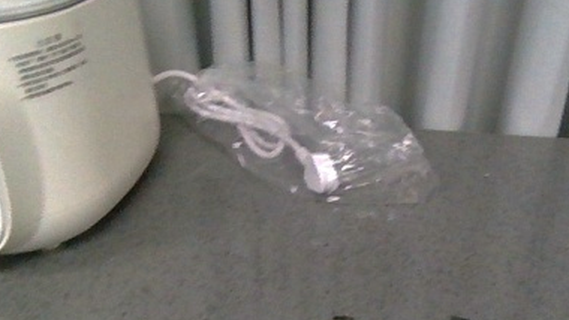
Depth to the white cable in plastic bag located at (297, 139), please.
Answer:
53.0 centimeters
